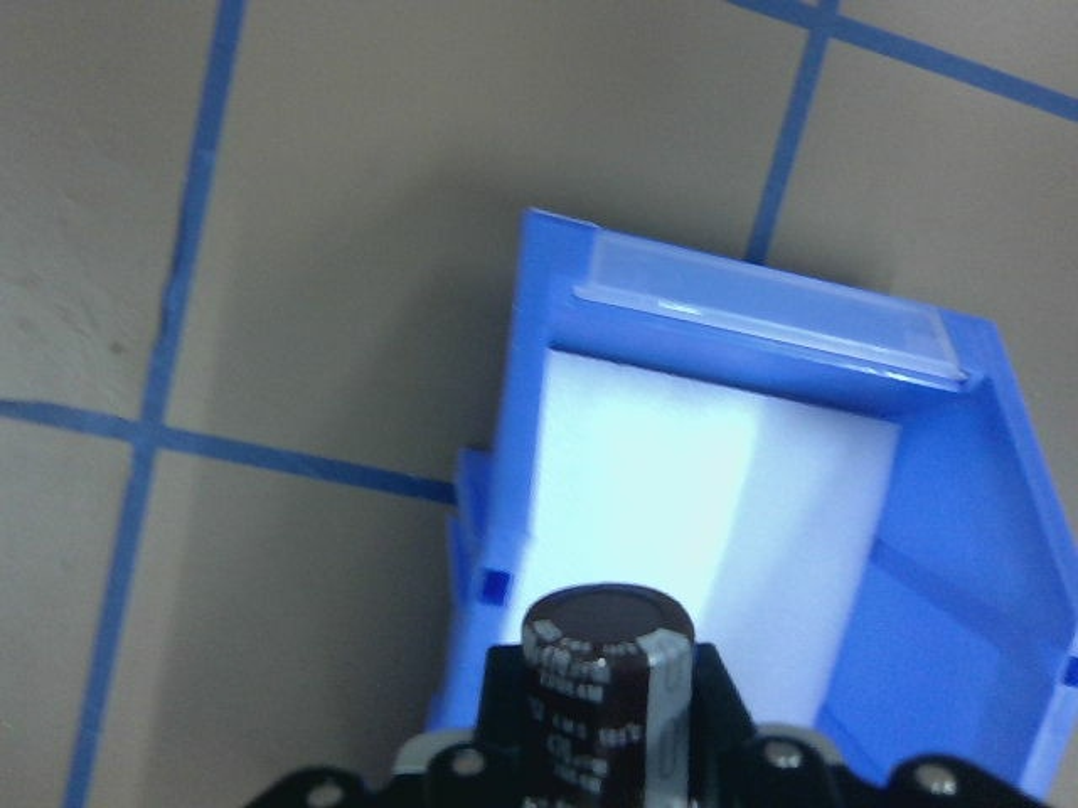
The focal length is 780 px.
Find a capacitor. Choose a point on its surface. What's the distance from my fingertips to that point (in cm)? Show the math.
Where the fingertips would meet: pixel (601, 691), depth ≈ 16.0 cm
Capacitor: pixel (608, 647), depth ≈ 12.6 cm
Forward = object depth - fingertip depth = 12.6 - 16.0 = -3.4 cm
Right of the fingertips ≈ -0.1 cm
Down from the fingertips ≈ -2.0 cm
Distance = √(forward² + right² + down²) = √((-3.4)² + (-0.1)² + (-2.0)²) = 3.9 cm
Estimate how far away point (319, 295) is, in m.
0.325
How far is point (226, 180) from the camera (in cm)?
31.2
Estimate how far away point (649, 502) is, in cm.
35.0
